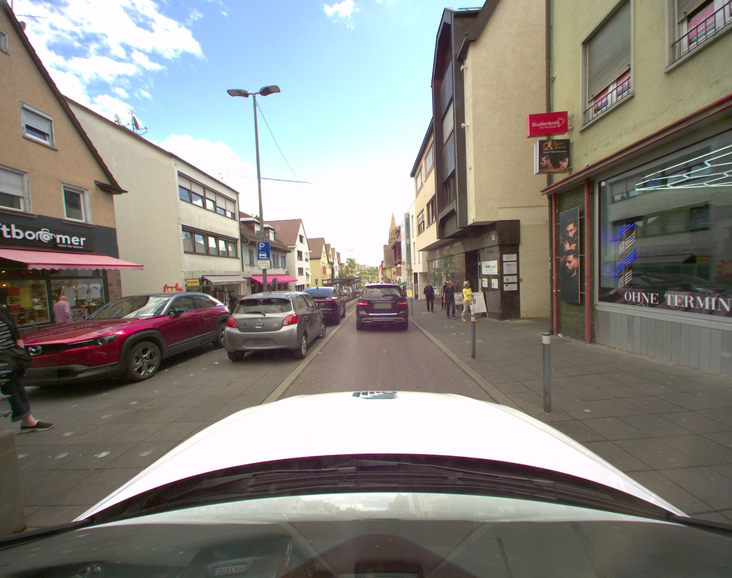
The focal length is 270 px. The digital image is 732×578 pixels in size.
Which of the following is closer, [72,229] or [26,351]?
[26,351]

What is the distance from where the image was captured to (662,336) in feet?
14.7

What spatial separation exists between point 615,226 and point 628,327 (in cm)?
214

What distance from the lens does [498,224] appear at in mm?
10032

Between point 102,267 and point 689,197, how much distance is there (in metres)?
18.7

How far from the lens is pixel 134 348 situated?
4.69 meters

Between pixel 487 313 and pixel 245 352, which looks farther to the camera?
pixel 487 313

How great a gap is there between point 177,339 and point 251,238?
23196mm

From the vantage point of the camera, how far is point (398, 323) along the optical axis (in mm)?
10199

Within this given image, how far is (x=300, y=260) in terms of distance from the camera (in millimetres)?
44119

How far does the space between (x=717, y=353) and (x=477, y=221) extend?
7.26 metres

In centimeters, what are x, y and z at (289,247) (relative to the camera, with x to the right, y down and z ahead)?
(-1236, -592, 4124)

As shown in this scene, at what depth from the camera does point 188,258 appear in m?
18.4

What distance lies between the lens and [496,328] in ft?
28.4

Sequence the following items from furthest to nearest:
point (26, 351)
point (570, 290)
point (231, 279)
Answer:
point (231, 279)
point (570, 290)
point (26, 351)

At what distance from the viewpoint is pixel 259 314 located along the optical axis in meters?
5.66

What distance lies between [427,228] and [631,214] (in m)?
12.5

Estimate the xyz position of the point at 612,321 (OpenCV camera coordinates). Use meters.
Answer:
(4.76, 0.66, 5.41)

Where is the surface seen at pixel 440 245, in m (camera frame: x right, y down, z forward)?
(4.72, -2.84, 18.68)

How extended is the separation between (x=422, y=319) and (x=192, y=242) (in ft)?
55.6

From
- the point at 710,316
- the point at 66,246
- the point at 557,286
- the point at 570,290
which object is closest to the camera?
the point at 710,316

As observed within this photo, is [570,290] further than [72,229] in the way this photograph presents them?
No

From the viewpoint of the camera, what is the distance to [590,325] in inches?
233
